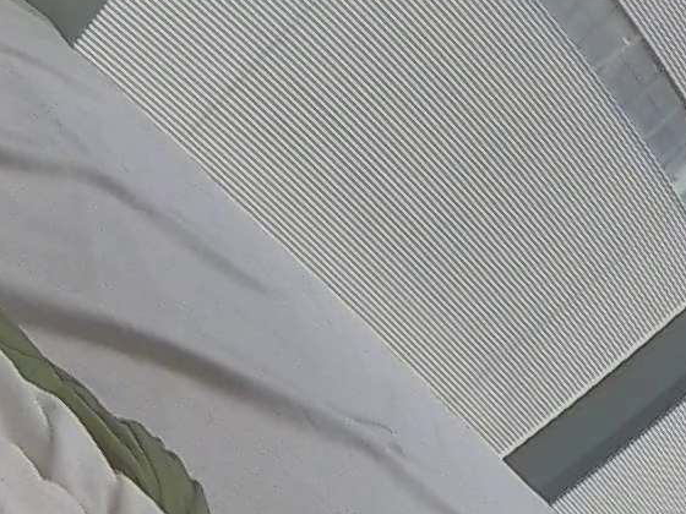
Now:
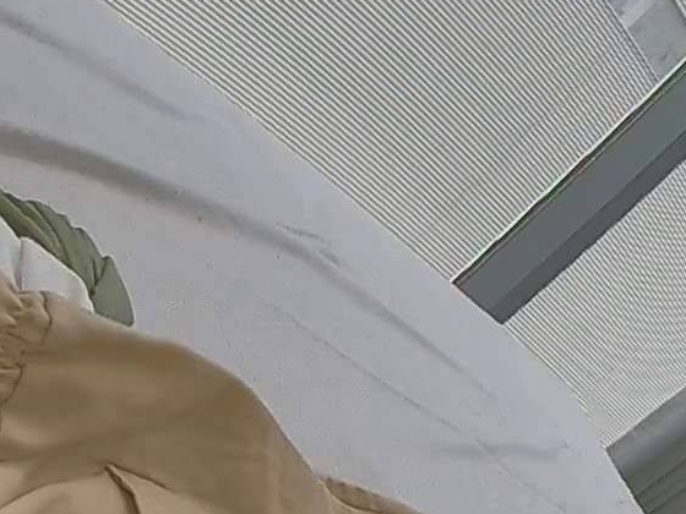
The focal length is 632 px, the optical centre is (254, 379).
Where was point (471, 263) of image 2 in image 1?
[523, 440]
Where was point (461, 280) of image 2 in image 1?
[513, 457]
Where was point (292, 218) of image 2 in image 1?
[360, 405]
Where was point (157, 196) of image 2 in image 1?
[237, 390]
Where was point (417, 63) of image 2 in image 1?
[486, 241]
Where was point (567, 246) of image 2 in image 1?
[622, 430]
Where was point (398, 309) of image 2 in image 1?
[457, 502]
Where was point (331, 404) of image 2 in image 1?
out of view
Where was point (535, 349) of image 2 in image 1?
out of view
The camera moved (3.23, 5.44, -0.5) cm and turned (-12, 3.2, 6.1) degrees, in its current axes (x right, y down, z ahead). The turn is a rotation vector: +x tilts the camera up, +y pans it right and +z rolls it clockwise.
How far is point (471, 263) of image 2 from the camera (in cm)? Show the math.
In image 1: (523, 440)
Lens distortion: too large to triangulate
Depth by eye ≈ 145.4 cm
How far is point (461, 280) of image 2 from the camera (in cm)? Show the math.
In image 1: (513, 457)
Lens distortion: too large to triangulate
Depth by eye ≈ 147.1 cm
